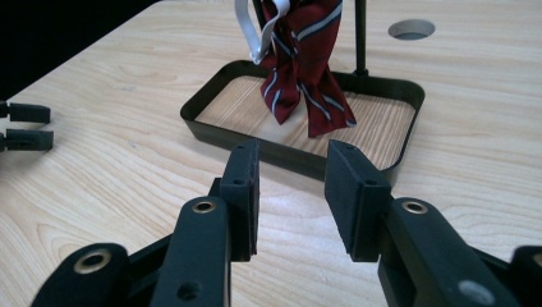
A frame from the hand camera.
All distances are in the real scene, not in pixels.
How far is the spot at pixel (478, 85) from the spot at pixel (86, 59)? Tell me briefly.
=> About 58.0 centimeters.
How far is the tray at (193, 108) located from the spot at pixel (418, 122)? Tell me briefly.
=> I'd say 20.7 centimeters.
